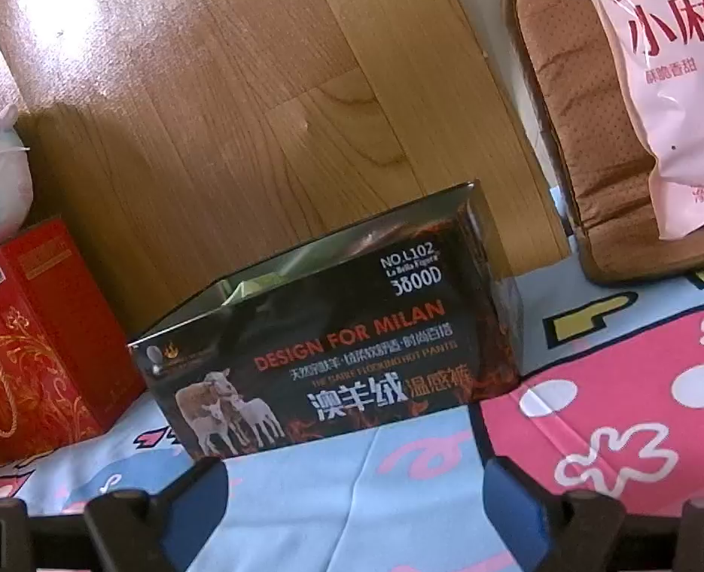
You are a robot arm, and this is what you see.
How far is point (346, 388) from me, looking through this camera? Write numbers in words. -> twenty-seven centimetres
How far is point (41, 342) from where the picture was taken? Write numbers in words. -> forty-four centimetres
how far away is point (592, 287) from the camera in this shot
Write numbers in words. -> thirty-one centimetres
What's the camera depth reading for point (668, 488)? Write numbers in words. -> fifteen centimetres
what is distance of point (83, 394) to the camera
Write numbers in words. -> forty-five centimetres
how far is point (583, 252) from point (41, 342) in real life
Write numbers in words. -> forty-four centimetres
